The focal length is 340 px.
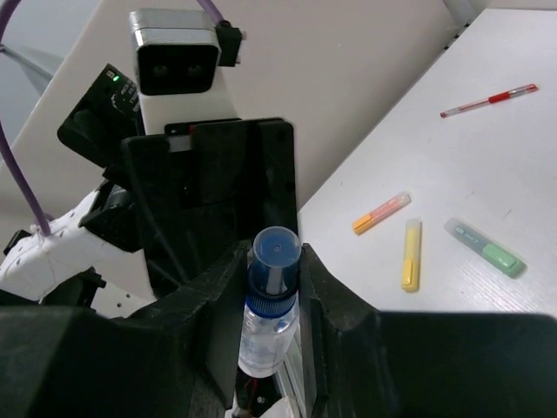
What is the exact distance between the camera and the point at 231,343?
104 mm

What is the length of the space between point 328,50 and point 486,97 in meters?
0.317

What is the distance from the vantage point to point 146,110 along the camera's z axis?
0.632 feet

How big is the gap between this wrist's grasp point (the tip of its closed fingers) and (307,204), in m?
0.671

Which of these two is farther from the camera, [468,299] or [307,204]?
[307,204]

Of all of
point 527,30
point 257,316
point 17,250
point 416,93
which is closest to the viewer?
point 257,316

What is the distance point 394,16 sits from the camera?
0.710 metres

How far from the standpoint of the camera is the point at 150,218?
0.586ft

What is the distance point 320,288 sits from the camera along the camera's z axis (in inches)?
3.65

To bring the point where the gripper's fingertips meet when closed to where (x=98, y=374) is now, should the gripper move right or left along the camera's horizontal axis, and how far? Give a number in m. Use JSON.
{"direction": "left", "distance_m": 0.016}

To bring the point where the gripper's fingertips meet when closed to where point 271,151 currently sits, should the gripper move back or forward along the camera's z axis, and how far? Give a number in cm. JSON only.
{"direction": "forward", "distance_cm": 5.9}

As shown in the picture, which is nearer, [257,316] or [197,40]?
[257,316]

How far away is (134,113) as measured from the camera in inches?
9.44

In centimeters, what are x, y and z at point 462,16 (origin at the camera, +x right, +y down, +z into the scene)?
(38.7, -41.8, 74.2)

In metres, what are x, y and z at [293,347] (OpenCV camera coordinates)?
(0.014, 0.257, 0.624)

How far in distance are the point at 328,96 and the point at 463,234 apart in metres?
0.421

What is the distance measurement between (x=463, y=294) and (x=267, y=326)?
0.403 m

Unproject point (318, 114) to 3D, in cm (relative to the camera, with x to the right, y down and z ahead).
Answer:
(7.2, -20.7, 77.0)

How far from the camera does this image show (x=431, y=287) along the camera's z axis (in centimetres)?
48.9

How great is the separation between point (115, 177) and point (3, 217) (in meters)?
0.591

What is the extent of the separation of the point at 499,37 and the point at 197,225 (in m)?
0.701

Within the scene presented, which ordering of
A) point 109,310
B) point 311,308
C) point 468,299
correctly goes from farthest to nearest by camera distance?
point 109,310 > point 468,299 > point 311,308

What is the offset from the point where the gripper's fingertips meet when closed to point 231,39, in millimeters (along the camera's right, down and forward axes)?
(-24, -110, 35)

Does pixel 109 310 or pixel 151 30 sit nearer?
pixel 151 30

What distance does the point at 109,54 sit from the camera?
1.939 ft

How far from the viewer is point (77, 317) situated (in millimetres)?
35

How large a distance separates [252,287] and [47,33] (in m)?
1.898
